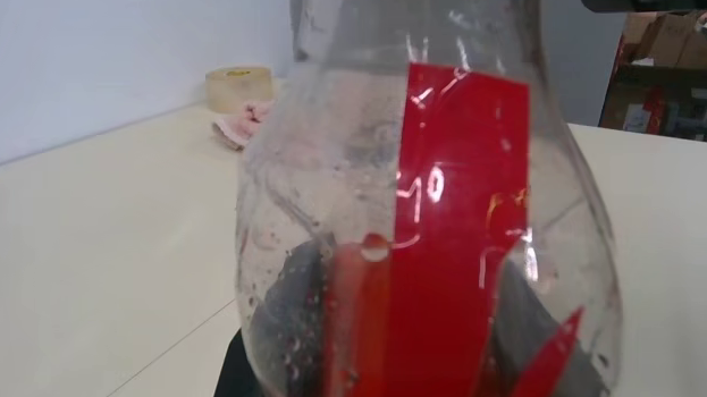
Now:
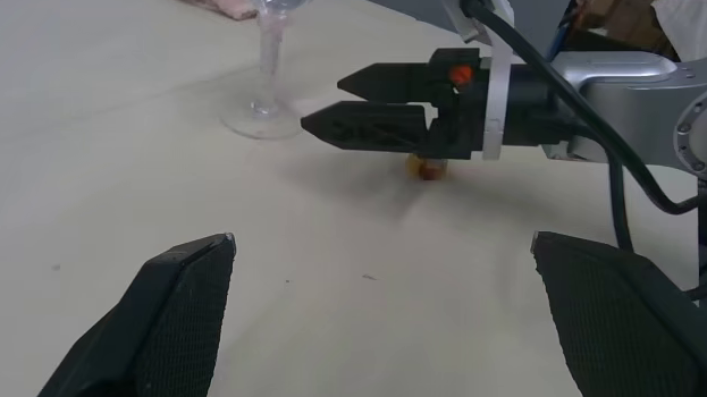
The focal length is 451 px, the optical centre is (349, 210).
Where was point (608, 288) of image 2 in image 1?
on the gripper
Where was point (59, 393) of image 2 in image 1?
on the gripper
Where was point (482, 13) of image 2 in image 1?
moved
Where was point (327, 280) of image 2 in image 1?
out of view
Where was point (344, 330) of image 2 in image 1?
out of view
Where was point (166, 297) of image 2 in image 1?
on the gripper
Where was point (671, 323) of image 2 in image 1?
on the gripper
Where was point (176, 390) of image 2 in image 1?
on the gripper
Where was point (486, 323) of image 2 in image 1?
out of view
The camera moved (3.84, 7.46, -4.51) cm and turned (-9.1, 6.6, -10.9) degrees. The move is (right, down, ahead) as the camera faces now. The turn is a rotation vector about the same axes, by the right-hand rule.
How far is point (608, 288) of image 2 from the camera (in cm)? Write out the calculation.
Same point in image 1: it moves with the camera, so can't triangulate
Depth by eye ≈ 7.5 cm
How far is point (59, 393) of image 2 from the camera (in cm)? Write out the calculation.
Same point in image 1: it moves with the camera, so can't triangulate
Depth by eye ≈ 5.7 cm
